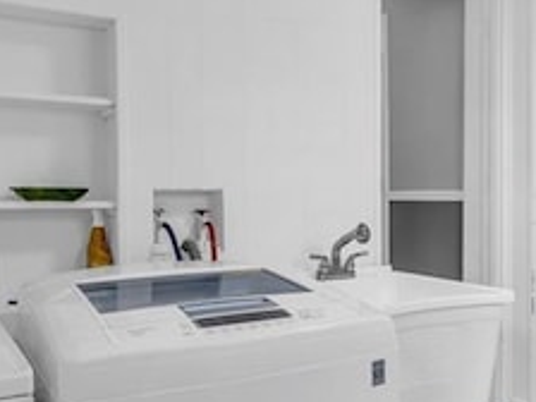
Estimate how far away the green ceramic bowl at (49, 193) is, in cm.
172.6
